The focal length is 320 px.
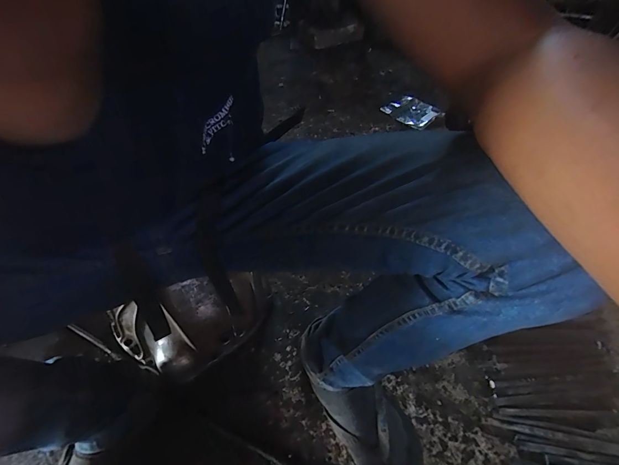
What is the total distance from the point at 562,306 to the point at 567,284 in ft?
0.080

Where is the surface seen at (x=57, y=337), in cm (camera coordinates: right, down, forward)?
(-47.5, 19.7, 61.2)

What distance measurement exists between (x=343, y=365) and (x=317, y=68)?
1367 millimetres

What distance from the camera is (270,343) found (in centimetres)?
62.3

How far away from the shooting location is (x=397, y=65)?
1.510 m

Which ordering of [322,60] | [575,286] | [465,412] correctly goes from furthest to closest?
[322,60]
[465,412]
[575,286]

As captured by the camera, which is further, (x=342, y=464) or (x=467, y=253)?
(x=342, y=464)

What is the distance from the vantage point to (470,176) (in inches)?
8.60

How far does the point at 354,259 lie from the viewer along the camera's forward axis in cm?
31.5

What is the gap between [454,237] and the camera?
8.94 inches

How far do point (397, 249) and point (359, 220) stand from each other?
3.9cm

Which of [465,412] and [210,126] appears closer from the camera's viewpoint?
[210,126]

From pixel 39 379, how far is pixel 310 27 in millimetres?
1711

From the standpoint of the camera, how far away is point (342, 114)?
123.0cm

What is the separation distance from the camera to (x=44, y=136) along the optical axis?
0.210 m

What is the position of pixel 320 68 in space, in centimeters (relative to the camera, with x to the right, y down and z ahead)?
(4.8, -73.8, 146.2)

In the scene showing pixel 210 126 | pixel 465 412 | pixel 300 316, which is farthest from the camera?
pixel 300 316

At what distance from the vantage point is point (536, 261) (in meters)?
0.209

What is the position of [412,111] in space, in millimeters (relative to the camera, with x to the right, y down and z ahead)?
(393, -461, 1241)

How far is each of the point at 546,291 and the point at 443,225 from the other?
0.077m

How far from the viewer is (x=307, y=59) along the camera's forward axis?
59.06 inches

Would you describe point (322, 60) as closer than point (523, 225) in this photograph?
No

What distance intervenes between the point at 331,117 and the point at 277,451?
108.0 cm
